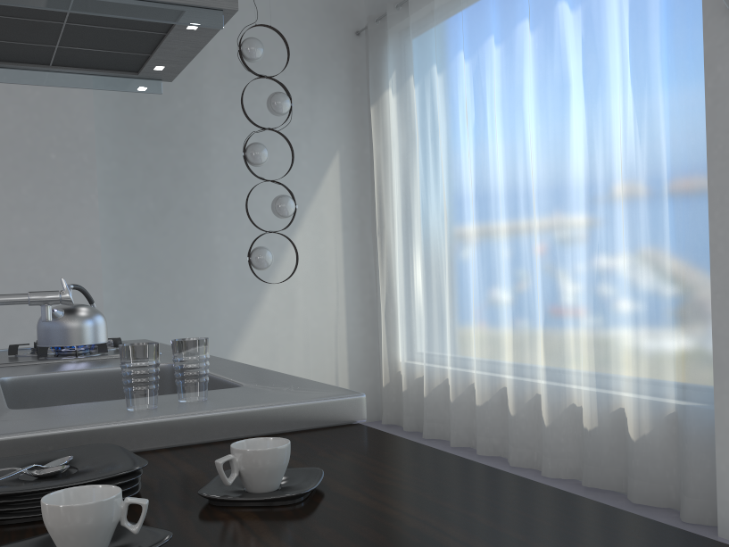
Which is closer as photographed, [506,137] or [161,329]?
[506,137]

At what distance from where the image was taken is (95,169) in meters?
4.58

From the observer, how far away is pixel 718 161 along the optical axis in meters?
3.20

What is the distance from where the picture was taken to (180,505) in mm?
993

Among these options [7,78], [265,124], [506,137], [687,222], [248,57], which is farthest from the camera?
[265,124]

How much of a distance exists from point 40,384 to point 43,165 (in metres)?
2.59

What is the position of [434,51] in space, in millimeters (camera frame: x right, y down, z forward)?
(472, -1483, 5332)

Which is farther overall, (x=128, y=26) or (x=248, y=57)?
(x=248, y=57)

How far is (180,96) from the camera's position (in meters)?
5.68

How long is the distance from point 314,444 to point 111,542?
1.74ft

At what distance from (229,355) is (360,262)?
127 cm

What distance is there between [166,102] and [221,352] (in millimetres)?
1818

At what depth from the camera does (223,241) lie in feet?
19.0

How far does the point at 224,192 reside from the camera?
19.0 ft

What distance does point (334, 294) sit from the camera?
6.16m

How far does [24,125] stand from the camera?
14.5 feet

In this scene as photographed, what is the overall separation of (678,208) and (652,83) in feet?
2.02

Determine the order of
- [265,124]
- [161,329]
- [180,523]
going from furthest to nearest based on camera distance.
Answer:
[265,124] → [161,329] → [180,523]

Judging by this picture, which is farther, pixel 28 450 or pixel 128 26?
pixel 128 26

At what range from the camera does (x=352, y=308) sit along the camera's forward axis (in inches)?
245

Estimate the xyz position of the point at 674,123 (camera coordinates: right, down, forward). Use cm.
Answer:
(135, -66, 346)

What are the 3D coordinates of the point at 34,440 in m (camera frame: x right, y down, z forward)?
(-0.53, 0.27, 1.26)

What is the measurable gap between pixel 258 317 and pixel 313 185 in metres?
1.10
